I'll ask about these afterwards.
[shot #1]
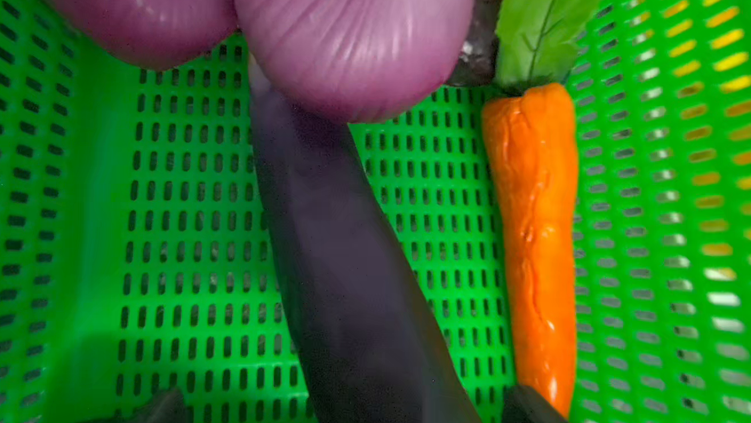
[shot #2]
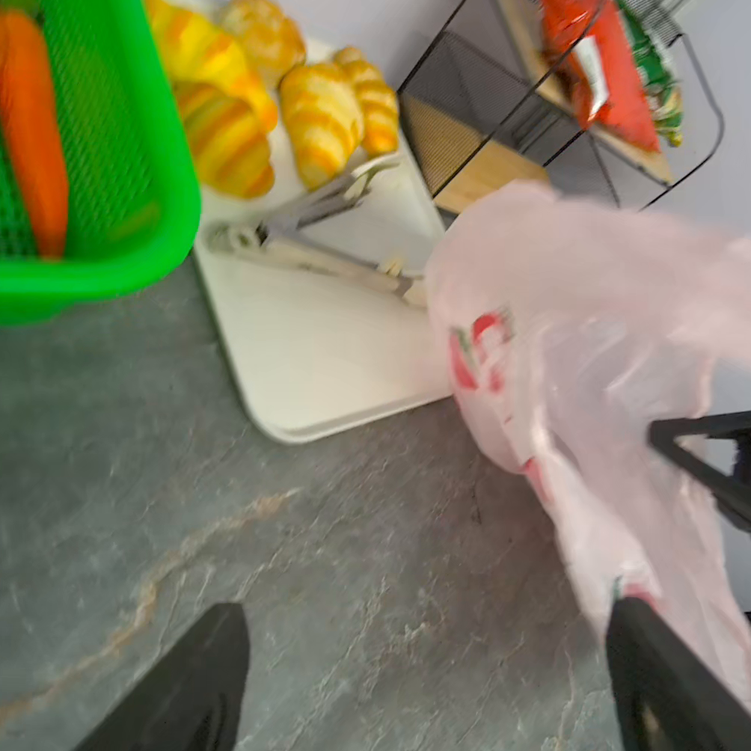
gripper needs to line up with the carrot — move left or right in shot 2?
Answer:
Left.
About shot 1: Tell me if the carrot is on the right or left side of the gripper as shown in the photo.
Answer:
Right.
